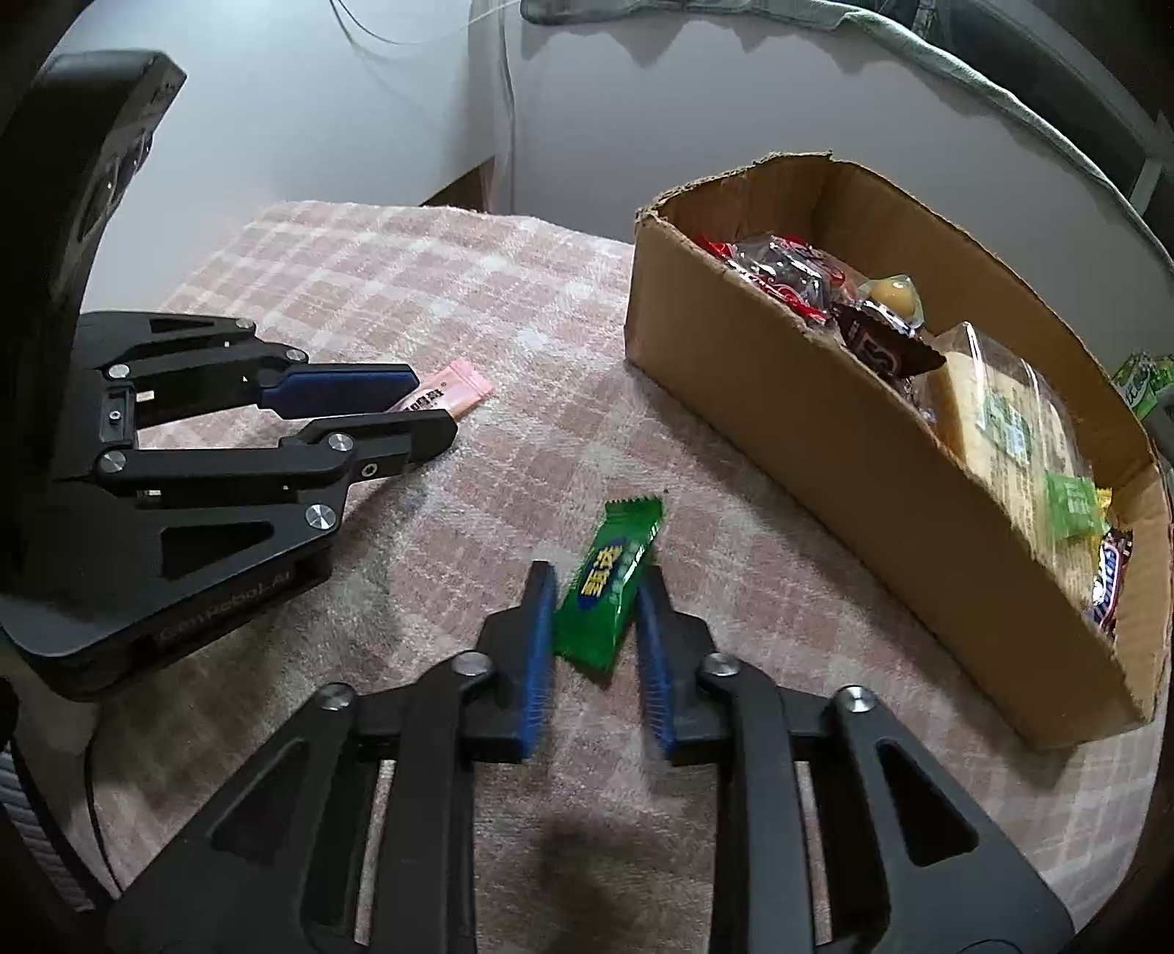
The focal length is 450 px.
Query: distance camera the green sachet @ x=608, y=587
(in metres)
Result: about 0.110 m
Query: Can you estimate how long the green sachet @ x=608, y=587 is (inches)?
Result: about 2.0 in
